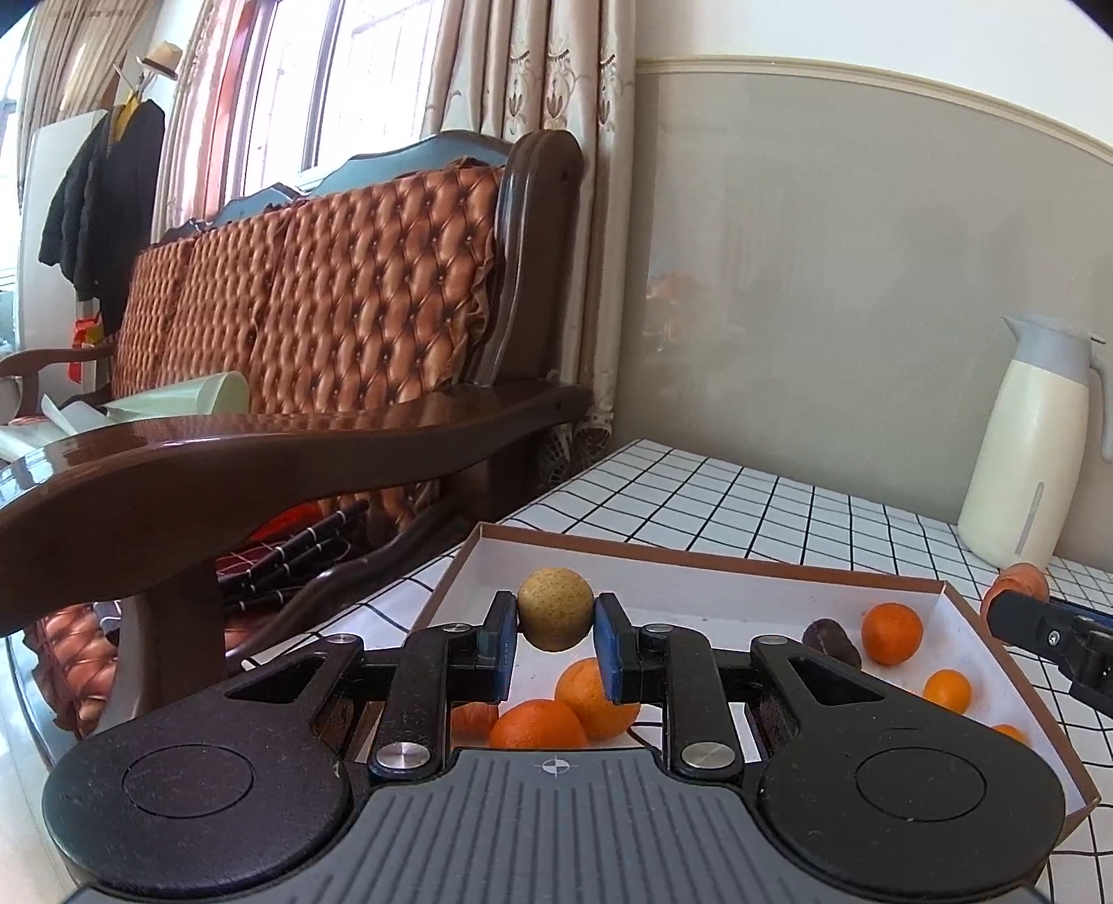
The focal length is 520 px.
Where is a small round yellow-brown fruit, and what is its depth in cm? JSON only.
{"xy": [554, 597], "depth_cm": 13.8}
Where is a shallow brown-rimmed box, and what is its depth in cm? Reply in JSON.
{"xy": [728, 597], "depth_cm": 30.1}
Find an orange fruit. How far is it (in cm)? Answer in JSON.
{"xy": [604, 720], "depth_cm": 20.4}
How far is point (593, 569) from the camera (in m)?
0.311
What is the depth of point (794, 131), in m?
0.496
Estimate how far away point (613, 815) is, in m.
0.051
